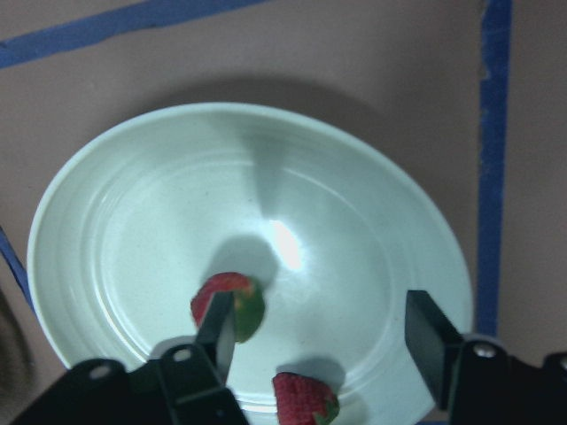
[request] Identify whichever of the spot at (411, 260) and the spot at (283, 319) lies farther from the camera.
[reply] the spot at (283, 319)
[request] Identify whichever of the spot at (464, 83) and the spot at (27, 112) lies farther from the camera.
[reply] the spot at (27, 112)
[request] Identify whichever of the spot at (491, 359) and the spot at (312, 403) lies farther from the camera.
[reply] the spot at (312, 403)
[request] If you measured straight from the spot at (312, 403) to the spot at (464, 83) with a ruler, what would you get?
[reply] 16.1 centimetres
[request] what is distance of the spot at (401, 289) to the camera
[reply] 18.7 centimetres
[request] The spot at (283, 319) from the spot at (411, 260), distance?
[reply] 7.2 centimetres
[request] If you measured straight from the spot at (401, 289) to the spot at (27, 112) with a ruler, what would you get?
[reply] 18.3 centimetres
